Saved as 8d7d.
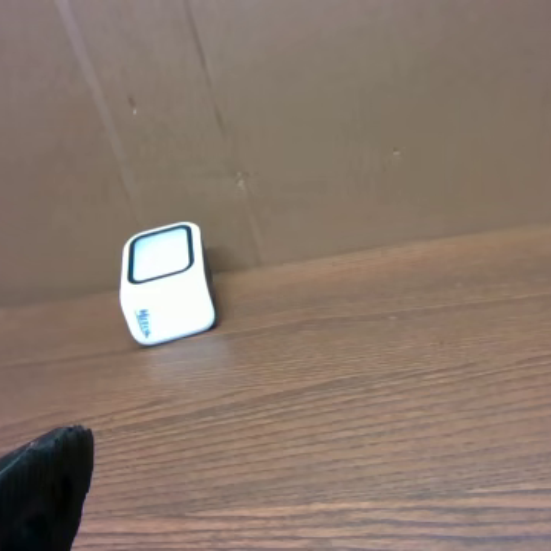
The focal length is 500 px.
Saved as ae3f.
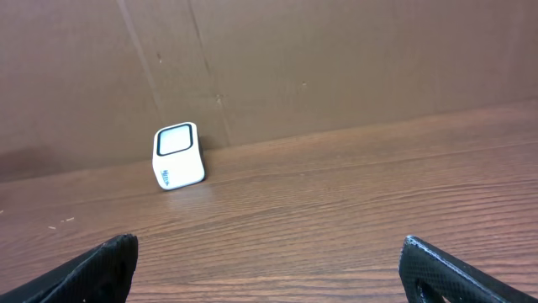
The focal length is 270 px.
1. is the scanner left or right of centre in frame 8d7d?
left
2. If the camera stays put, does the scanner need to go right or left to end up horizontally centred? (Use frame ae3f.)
right
